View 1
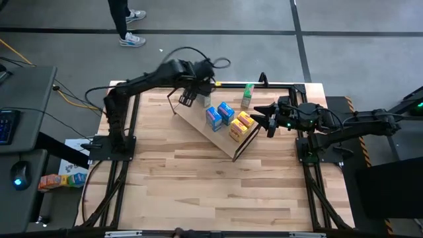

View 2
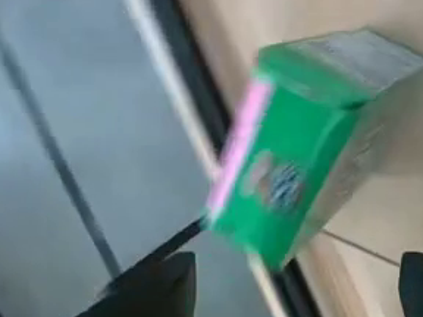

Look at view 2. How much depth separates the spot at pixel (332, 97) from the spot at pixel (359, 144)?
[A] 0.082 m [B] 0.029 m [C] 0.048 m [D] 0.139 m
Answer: B
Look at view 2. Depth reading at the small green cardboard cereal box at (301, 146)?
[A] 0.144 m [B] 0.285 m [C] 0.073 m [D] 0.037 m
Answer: A
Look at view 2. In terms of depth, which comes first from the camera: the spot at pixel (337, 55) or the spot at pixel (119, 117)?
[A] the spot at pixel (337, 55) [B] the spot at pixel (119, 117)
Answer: A
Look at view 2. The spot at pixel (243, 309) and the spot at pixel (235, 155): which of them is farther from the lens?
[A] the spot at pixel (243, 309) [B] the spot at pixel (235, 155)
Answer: A
